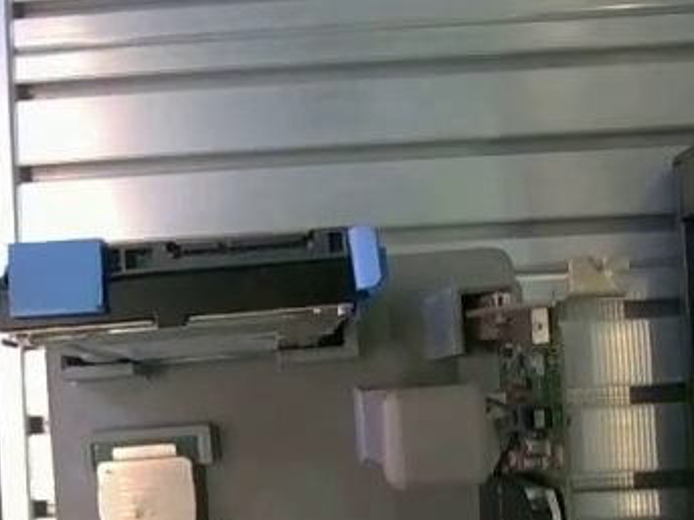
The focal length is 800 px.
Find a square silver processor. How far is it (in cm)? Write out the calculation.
Location: (148, 482)
Edge pixels: (100, 505), (195, 497)
Size in pixels = √((195 - 100)² + (505 - 497)²) = 95 px
Actual size ≈ 4.3 cm
Distance = focal length · actual size / size in pixels = 800 · 4.3 / 95 = 36.2 cm
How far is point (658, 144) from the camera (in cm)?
37.1
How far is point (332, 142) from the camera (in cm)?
37.7
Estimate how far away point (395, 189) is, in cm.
37.5
